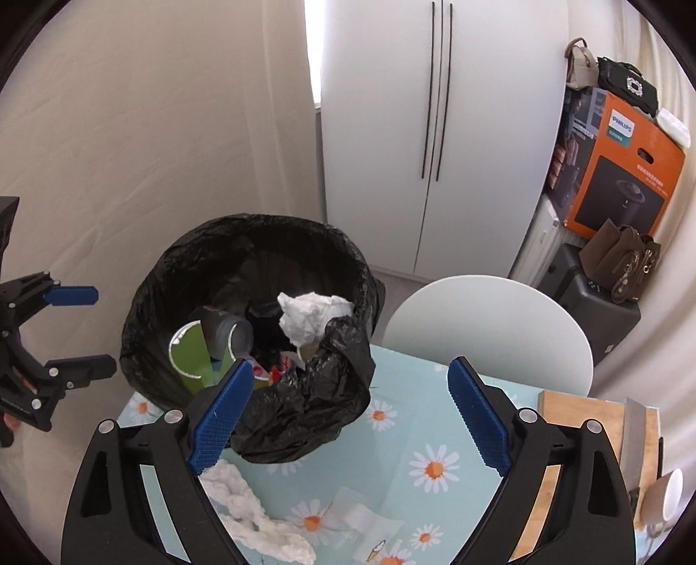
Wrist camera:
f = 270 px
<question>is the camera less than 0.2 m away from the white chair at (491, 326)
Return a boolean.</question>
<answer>false</answer>
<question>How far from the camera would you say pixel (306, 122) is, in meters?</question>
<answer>0.927 m</answer>
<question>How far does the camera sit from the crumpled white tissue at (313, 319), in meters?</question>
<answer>0.225 m</answer>
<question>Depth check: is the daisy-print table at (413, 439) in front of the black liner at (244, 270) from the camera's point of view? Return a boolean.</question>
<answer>true</answer>
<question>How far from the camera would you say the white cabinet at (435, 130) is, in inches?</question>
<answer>34.6 in</answer>
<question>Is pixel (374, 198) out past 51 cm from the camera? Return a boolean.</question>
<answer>true</answer>
